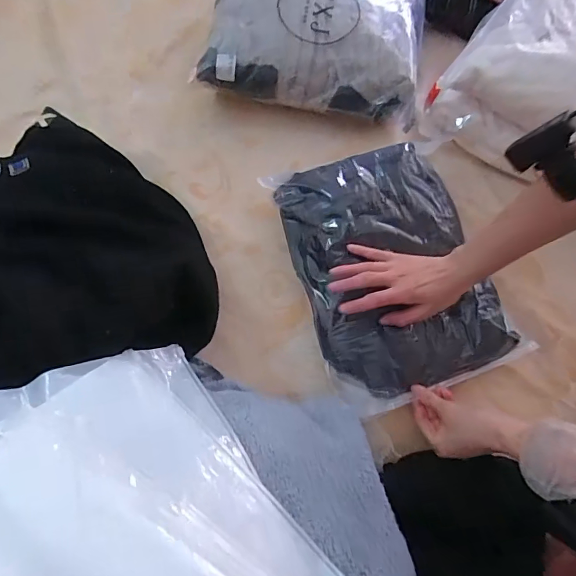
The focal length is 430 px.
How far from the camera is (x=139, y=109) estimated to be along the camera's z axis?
2.363ft

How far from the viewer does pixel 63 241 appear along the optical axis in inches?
20.81

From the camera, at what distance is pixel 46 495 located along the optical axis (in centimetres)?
34.6

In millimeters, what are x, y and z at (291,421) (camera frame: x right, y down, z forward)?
(3, 150, 492)

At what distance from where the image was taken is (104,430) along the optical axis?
0.406 metres

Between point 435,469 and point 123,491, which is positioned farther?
point 435,469

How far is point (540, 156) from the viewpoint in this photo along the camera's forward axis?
0.483m

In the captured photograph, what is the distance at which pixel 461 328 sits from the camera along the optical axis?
603 mm

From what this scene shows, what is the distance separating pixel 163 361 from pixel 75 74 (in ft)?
1.830

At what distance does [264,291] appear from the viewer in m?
0.632

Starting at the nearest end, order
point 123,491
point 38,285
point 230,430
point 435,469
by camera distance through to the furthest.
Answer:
1. point 123,491
2. point 230,430
3. point 38,285
4. point 435,469

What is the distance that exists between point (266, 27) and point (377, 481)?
0.661 meters

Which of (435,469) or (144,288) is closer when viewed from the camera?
(144,288)

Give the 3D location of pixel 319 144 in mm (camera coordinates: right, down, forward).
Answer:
(51, -240, 722)

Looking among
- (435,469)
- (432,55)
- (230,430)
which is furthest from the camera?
(432,55)

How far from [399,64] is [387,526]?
621 mm

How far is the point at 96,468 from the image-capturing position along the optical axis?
0.375 m

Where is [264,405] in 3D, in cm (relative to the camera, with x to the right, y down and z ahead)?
(-2.8, 13.4, 50.1)

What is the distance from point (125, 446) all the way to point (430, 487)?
0.450m

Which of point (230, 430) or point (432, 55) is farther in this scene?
point (432, 55)

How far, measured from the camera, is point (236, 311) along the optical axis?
0.627 metres

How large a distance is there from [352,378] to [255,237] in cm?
25.2

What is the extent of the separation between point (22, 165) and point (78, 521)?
462mm
